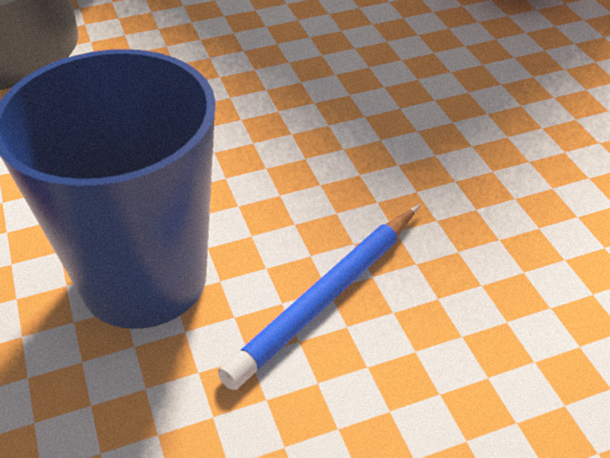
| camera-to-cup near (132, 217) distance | 25.5 centimeters. |
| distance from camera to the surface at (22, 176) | 24.6 centimeters. |
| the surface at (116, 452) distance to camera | 27.3 centimeters. |
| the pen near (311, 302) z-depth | 30.8 centimeters. |
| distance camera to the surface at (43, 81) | 28.3 centimeters. |
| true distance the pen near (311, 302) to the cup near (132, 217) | 8.6 centimeters. |
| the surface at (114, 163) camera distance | 31.9 centimeters. |
